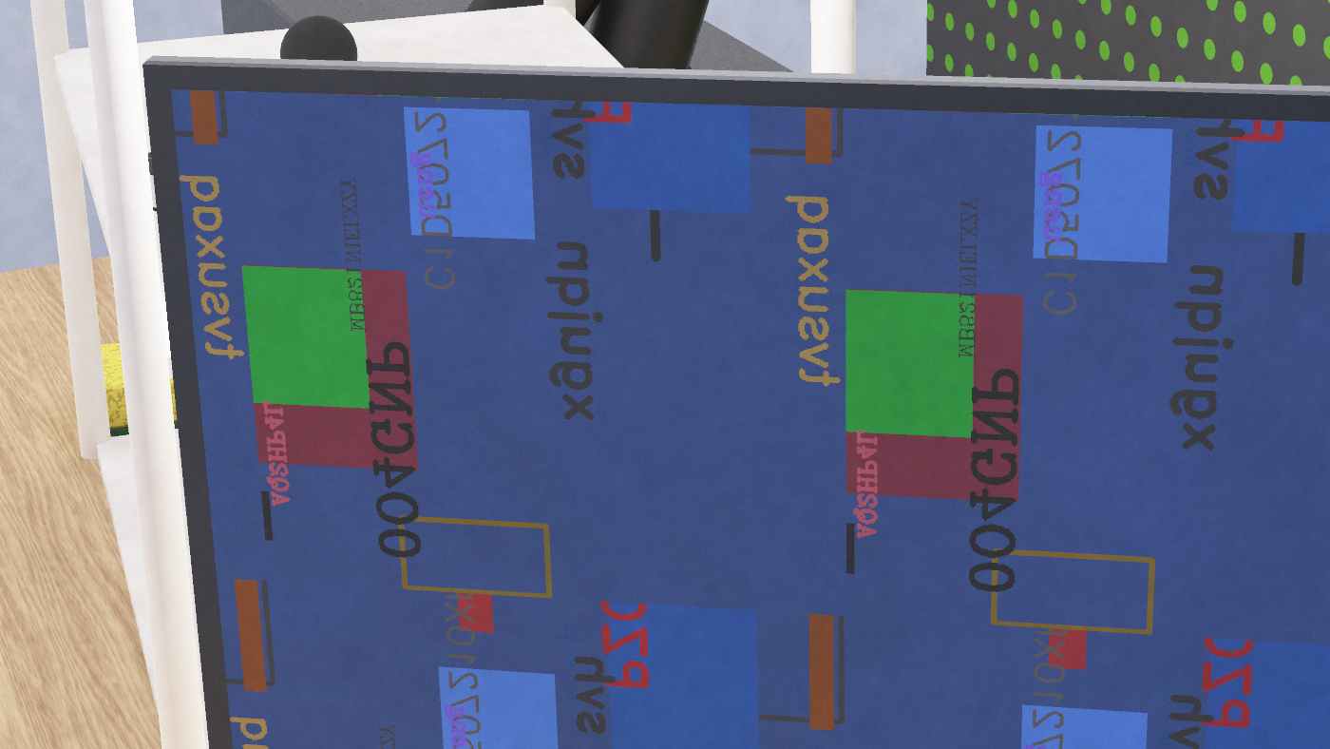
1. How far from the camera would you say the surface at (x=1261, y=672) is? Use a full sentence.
Along the camera's viewing axis, the surface at (x=1261, y=672) is 91 centimetres out.
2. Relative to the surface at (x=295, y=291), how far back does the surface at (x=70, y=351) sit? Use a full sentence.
Subtracting the depth of the surface at (x=295, y=291) from that of the surface at (x=70, y=351) gives 69 centimetres.
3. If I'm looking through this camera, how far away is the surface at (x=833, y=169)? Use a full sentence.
From where the picture was taken, the surface at (x=833, y=169) is about 87 centimetres away.
